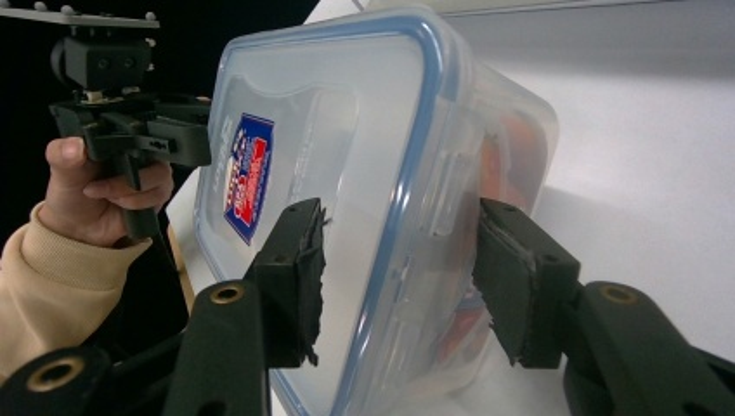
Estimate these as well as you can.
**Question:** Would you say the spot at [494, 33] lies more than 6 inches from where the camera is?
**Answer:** Yes

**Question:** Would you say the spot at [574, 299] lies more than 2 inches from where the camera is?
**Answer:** Yes

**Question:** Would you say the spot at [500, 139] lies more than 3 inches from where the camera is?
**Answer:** Yes

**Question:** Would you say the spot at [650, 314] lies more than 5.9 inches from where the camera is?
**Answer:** No

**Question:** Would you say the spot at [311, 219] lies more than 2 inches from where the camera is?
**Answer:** Yes

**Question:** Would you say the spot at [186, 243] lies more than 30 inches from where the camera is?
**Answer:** No

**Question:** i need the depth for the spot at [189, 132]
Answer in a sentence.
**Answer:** The spot at [189, 132] sits about 8.2 inches away.

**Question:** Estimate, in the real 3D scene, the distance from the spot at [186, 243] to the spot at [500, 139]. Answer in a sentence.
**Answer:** They're about 14.5 inches apart.

